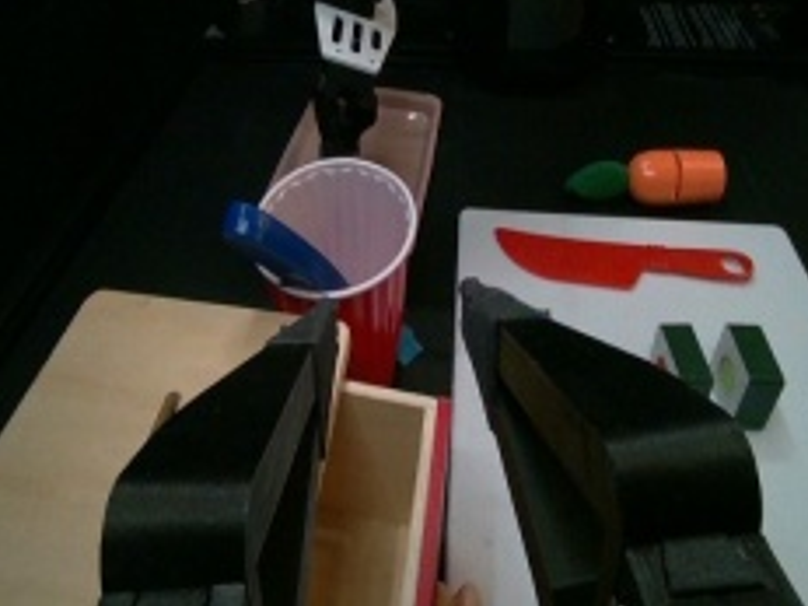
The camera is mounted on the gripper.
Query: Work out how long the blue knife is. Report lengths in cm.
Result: I'd guess 6cm.
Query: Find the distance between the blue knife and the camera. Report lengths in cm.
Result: I'd estimate 24cm.
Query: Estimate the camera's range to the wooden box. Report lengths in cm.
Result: About 21cm from the camera.
